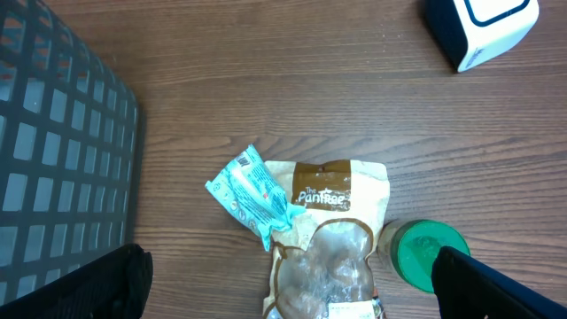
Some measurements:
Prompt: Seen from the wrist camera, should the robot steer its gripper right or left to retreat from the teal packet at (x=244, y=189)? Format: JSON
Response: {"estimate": "right"}

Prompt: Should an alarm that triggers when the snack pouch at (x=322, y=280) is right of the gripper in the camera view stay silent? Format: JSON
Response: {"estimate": "no"}

